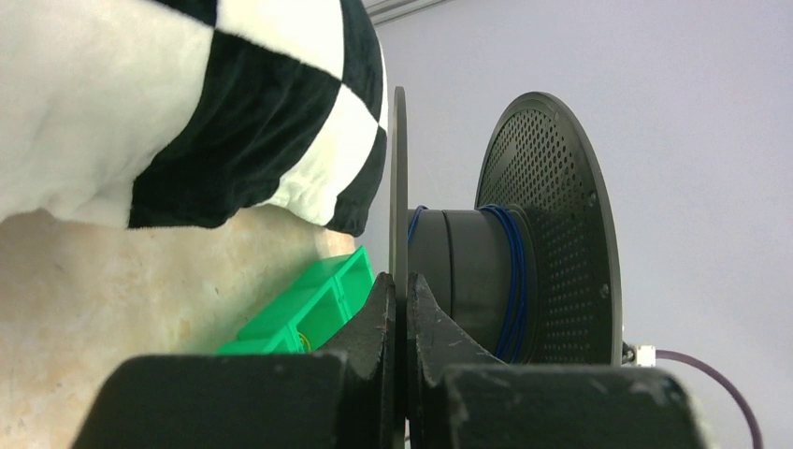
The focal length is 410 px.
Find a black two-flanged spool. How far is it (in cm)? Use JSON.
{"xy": [540, 178], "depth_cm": 16.7}
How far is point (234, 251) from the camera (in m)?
0.479
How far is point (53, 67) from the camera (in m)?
0.169
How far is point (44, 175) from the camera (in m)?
0.199
